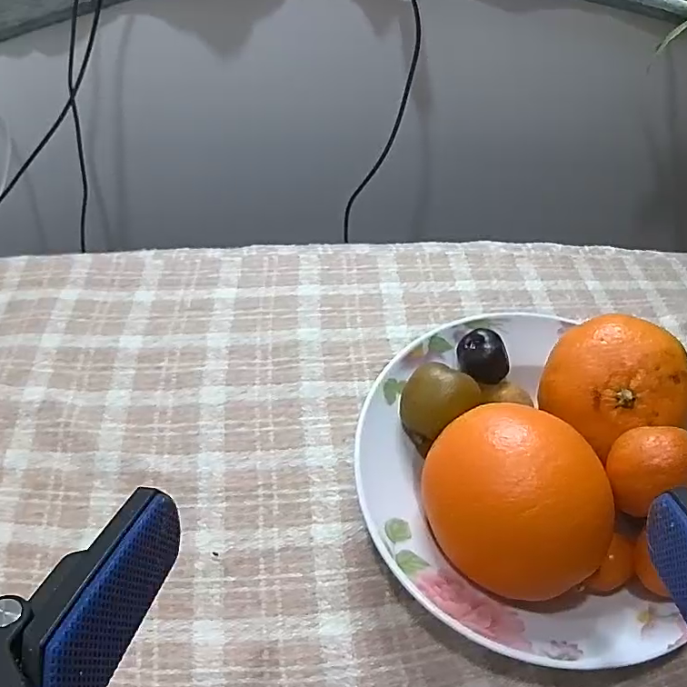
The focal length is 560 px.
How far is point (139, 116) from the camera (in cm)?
40.0
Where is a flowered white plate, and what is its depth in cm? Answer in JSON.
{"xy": [583, 630], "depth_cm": 17.4}
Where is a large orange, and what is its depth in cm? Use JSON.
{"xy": [517, 502], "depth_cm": 16.8}
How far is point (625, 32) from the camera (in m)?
0.433
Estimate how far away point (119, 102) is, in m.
0.386
